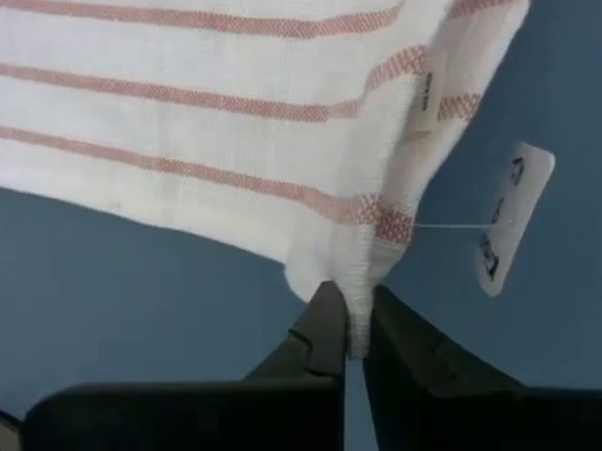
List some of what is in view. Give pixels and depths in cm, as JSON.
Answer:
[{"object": "small white tag", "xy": [513, 213], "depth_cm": 15.2}]

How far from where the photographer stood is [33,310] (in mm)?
251

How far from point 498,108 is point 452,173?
0.03 metres

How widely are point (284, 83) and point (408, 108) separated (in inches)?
2.94

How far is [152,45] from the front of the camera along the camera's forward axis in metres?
0.18

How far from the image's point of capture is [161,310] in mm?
222

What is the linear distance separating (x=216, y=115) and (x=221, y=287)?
0.276 feet

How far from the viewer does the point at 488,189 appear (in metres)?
0.16

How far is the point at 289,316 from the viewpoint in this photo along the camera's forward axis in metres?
0.20

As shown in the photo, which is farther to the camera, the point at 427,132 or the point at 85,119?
the point at 85,119

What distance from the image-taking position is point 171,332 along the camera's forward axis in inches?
8.80

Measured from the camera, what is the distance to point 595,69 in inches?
5.56

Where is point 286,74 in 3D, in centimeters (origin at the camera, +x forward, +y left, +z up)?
(16.7, 0.6, 6.2)

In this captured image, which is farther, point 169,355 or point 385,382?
point 169,355

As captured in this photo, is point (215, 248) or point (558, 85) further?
point (215, 248)

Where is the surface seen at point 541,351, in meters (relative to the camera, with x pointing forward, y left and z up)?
(0.169, -0.104, -0.054)

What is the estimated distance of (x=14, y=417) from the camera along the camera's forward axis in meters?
0.28

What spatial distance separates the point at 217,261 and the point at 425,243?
101 millimetres
